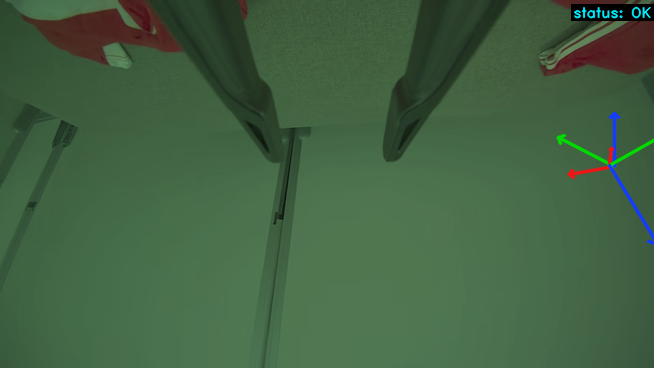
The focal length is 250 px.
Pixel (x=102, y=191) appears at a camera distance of 85.9 cm.
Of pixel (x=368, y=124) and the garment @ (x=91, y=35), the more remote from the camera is pixel (x=368, y=124).
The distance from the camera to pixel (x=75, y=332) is 70.2 cm.
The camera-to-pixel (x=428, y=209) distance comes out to 62.6 cm.
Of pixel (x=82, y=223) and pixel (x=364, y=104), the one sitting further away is pixel (x=82, y=223).
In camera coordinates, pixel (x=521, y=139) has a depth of 62.9 cm.
